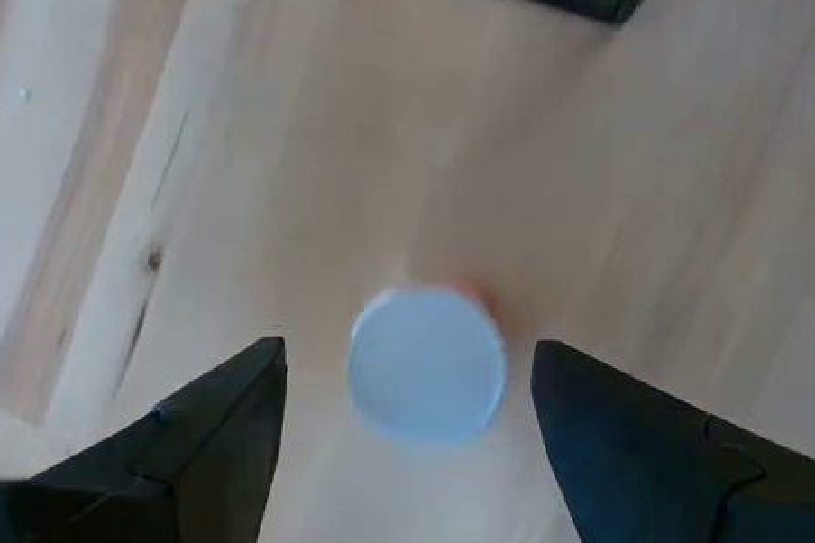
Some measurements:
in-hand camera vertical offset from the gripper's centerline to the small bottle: Up by 0.9 centimeters.
